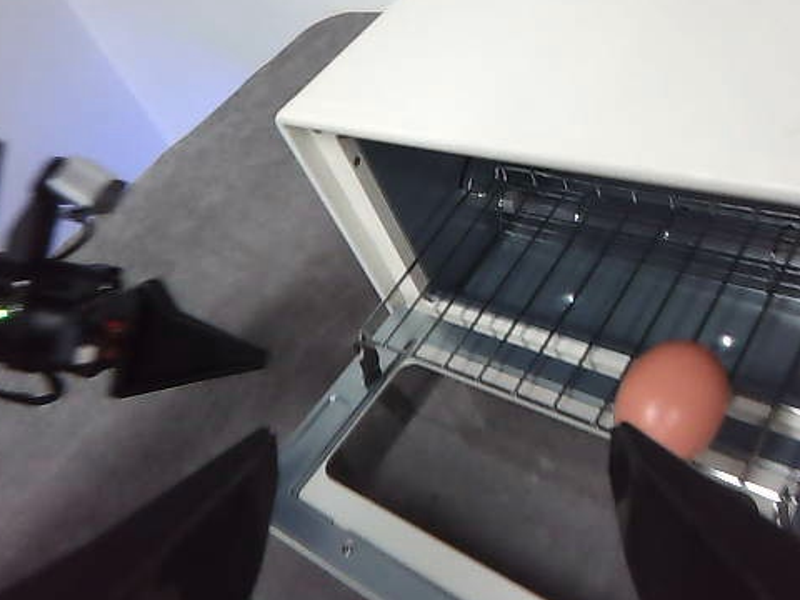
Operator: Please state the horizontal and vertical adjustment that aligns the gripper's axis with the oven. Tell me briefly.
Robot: 7.1cm right and 1.4cm up.
